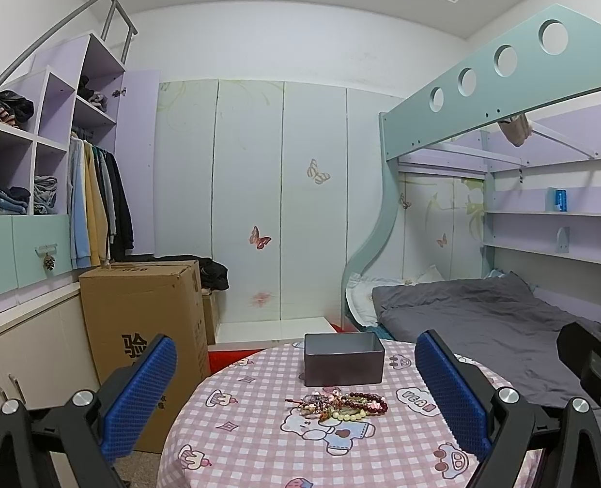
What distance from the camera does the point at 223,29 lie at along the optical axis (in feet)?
5.10

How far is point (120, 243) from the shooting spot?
4.389 feet

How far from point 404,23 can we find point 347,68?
2.447ft

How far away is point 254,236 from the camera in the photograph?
5.533 feet

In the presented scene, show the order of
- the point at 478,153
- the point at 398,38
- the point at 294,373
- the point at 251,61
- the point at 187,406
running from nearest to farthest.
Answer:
the point at 187,406
the point at 294,373
the point at 478,153
the point at 251,61
the point at 398,38

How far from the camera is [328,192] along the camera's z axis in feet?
5.70

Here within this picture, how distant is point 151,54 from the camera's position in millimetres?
1483

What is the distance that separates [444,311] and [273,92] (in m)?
1.55

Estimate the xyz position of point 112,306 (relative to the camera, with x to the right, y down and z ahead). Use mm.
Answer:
(-674, 222, 904)

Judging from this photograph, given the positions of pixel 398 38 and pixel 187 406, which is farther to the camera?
pixel 398 38

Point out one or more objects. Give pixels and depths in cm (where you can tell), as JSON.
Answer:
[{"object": "cardboard box", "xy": [145, 334]}, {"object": "table", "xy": [333, 460], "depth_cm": 29.9}]

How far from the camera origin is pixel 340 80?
171.3 centimetres

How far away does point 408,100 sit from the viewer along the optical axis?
1382 millimetres

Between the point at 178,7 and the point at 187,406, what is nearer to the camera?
the point at 187,406

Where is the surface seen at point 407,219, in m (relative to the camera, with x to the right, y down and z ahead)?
(0.677, -0.161, 1.823)

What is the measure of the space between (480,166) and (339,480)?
7.227ft

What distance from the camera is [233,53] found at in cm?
158.4

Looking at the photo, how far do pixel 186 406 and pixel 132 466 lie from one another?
94.2 cm
